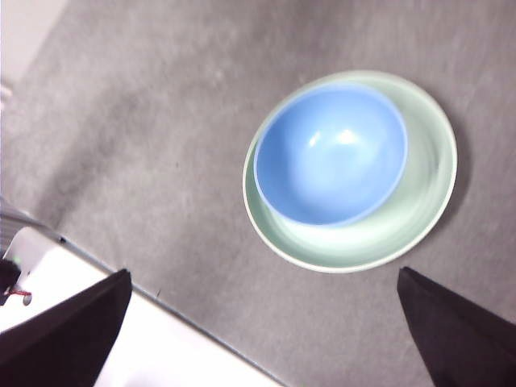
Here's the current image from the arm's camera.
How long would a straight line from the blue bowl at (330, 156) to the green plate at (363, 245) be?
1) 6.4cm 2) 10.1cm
2
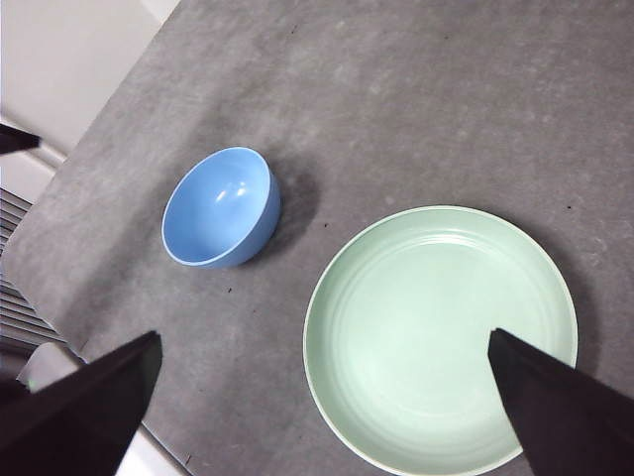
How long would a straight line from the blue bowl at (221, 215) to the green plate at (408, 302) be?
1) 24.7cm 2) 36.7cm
1
